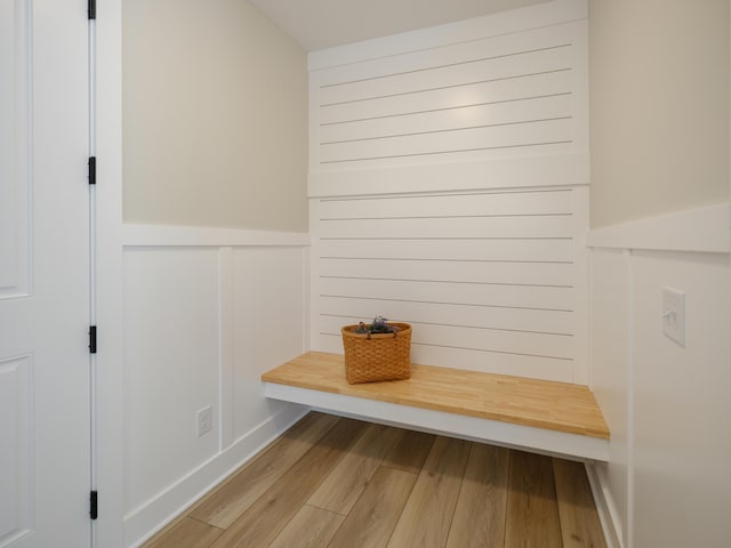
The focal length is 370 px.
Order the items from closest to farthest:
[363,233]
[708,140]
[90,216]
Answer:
[708,140]
[90,216]
[363,233]

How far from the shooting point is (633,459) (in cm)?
109

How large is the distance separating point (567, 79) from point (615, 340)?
1.35 m

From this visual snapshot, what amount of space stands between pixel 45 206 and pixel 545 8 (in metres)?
2.33

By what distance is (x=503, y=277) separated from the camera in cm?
201

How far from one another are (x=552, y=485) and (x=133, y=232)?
2.07m

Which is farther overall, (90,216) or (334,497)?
(334,497)

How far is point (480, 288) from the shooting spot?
206 centimetres

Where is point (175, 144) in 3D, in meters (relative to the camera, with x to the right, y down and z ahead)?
(-0.76, -0.52, 1.48)

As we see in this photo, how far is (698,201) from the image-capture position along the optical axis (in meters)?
0.72

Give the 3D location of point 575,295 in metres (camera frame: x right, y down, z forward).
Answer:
(1.07, 0.11, 1.88)

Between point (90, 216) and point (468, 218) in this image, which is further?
point (468, 218)

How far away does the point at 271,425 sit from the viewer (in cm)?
208

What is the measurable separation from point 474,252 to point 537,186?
1.52 feet

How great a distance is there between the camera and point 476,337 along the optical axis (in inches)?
81.7

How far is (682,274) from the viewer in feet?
2.52

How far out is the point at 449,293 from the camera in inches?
83.8

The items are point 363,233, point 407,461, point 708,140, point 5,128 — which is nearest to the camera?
point 708,140

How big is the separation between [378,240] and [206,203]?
1.02 metres

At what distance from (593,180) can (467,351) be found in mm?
1070

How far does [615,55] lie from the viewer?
1352mm

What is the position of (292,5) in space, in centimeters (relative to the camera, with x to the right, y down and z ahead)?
(-38, -140, 192)

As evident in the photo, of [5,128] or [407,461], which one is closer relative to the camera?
[5,128]
